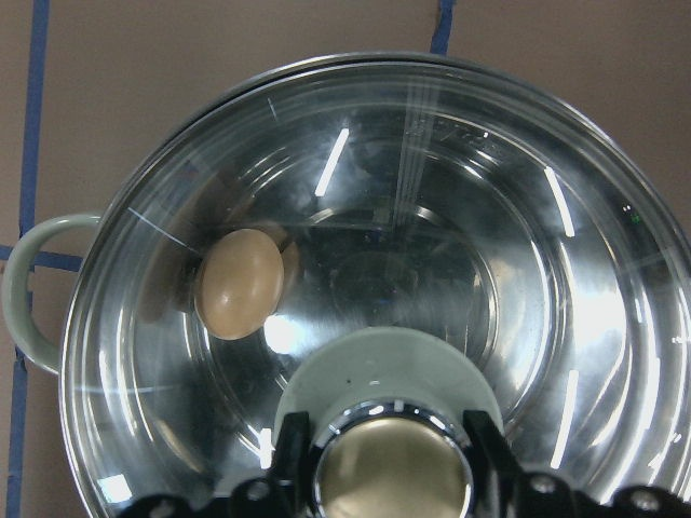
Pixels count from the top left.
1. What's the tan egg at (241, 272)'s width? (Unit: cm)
4.1 cm, roughly.
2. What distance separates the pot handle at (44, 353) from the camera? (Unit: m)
0.207 m or so.
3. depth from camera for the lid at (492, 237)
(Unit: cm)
26.7 cm, roughly.
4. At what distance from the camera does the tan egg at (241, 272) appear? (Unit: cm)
The camera is 24.7 cm from the tan egg at (241, 272).
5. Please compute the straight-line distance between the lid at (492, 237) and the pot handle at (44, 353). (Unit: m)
Approximately 0.217 m.
